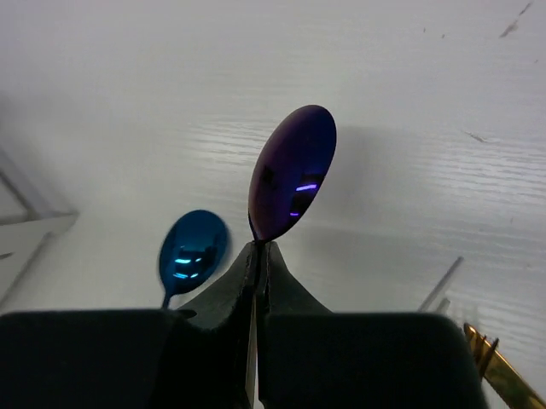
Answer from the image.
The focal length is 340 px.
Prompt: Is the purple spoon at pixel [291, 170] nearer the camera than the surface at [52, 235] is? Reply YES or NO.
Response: YES.

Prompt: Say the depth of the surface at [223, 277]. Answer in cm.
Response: 10.2 cm.

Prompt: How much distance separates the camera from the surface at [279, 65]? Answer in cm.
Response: 19.2 cm.

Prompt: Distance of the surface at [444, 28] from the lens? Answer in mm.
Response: 167 mm.

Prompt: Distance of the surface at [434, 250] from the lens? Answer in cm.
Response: 17.9 cm.

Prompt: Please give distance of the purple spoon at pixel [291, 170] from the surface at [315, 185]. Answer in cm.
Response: 1.0 cm.

